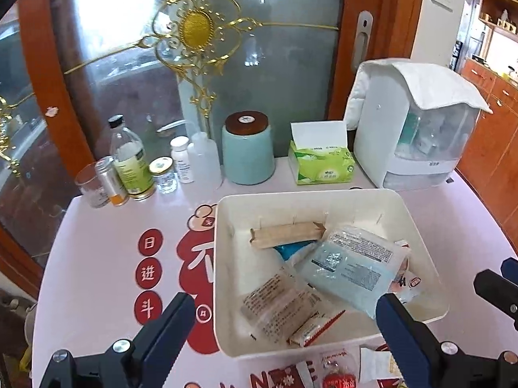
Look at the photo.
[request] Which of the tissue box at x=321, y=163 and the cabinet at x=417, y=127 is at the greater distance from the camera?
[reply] The tissue box
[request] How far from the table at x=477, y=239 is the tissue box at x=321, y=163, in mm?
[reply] Approximately 427 millimeters
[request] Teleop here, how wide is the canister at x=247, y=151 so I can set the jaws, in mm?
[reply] Approximately 104 millimeters
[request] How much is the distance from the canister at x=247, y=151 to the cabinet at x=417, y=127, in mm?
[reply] Approximately 339 millimeters
